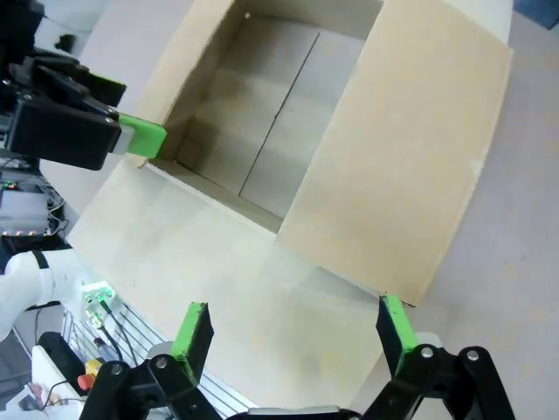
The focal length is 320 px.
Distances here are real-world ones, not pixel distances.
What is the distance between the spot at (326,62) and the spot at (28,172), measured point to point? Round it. 206 centimeters.
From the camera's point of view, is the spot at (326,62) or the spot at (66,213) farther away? The spot at (66,213).
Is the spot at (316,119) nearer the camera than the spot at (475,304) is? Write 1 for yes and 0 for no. 0
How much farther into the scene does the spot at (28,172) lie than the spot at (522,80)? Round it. 127 centimeters.
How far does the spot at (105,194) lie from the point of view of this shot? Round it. 33 centimeters.
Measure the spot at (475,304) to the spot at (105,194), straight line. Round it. 44 centimeters.
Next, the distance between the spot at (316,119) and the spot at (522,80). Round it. 27 centimeters.
